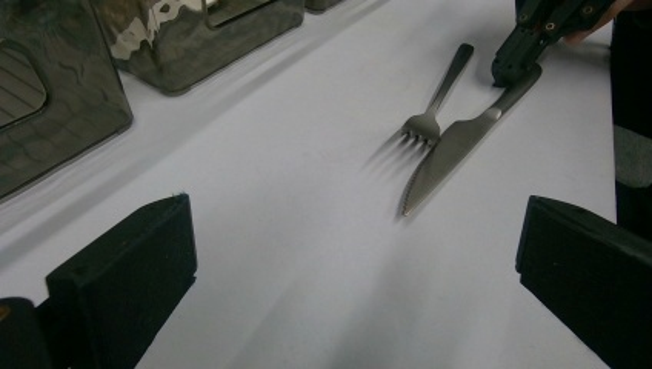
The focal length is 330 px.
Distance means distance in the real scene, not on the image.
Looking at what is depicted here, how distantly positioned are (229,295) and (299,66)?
17.8 centimetres

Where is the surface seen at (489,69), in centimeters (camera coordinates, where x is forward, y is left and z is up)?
(28.7, -14.1, 9.9)

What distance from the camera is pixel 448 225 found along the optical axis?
17.6 centimetres

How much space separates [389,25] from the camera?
1.042 ft

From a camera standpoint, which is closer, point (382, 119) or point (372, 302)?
point (372, 302)

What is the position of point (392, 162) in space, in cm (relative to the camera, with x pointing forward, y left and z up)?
(20.0, -4.0, 1.4)

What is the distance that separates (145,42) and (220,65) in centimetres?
5.1

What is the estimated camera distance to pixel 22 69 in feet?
0.426

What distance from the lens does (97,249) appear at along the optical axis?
0.063 m

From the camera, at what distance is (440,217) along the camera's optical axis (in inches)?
7.02

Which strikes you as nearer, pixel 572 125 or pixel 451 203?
pixel 451 203

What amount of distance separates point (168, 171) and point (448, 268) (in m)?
0.149

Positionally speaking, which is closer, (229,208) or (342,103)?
(229,208)

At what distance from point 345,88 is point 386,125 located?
45 millimetres

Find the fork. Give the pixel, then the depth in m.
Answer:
(435,108), 0.238 m

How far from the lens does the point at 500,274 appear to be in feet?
0.527

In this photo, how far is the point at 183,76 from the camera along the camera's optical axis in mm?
204

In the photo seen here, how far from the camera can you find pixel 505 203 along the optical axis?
19.0 cm
